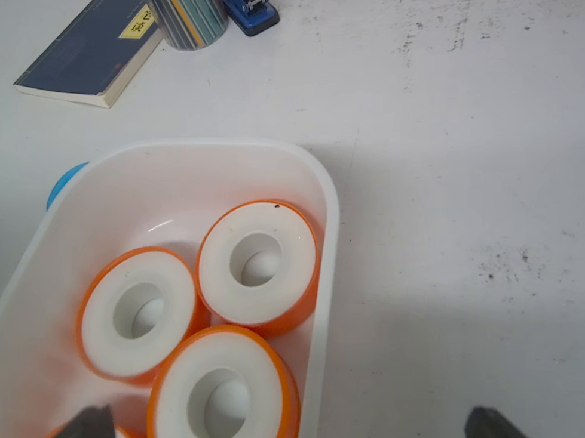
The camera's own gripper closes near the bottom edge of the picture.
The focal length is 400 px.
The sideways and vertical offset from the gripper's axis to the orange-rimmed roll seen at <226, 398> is 29 millimeters to the left and 91 millimeters down.
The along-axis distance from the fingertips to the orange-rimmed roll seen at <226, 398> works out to 81 millimeters.
